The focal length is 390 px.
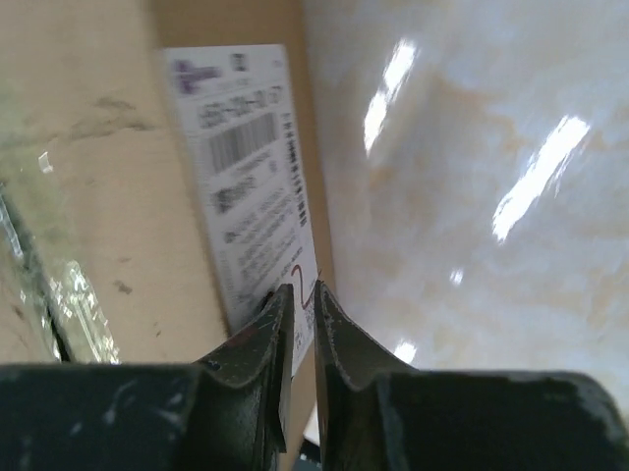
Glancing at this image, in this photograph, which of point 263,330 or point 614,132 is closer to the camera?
point 263,330

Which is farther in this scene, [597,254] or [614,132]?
[597,254]

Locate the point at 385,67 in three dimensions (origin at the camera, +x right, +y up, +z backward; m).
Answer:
(0.031, 0.075, -0.168)

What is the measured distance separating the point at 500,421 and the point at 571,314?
19.4cm

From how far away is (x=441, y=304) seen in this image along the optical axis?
209 mm

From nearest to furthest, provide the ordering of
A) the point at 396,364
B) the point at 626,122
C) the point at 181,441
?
1. the point at 181,441
2. the point at 396,364
3. the point at 626,122

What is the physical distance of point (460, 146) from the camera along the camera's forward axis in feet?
0.566

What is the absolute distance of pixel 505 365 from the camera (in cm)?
21.3

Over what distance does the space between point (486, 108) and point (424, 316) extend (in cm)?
11.3

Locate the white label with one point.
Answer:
(251, 177)

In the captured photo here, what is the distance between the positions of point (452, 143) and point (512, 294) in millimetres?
84

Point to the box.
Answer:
[109,177]

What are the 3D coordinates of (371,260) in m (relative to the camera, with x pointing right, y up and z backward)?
(0.031, -0.012, -0.212)

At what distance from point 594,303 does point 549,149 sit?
80 millimetres

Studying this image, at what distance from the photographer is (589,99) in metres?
0.150

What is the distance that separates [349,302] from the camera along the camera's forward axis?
22.9 cm

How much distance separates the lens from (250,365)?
77mm

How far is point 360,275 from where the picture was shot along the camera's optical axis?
0.218m

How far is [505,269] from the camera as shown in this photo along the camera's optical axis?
0.622 feet
